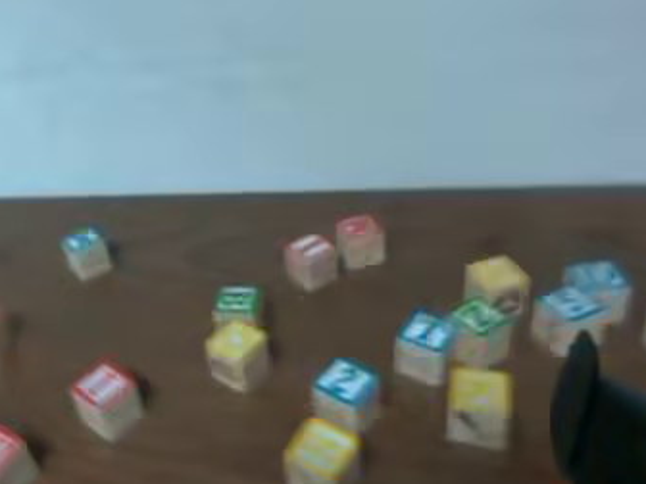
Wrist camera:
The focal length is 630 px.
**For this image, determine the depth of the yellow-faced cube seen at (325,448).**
about 33cm

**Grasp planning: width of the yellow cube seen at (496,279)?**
about 4cm

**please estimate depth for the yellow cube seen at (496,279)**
about 43cm

